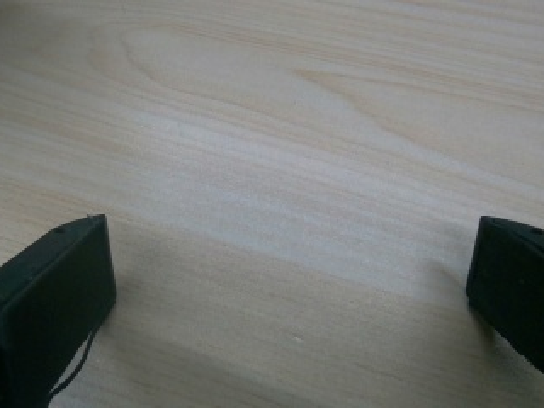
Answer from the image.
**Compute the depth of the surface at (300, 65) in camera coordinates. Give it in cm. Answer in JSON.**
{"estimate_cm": 13.8}

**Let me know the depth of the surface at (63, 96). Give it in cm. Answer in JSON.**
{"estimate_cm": 12.7}

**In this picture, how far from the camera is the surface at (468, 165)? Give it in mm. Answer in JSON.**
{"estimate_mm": 120}

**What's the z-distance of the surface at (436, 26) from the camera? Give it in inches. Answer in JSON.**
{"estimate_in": 5.9}

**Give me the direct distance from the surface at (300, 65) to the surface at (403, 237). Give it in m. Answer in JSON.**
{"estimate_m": 0.073}

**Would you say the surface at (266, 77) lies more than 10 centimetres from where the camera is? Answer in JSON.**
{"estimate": true}

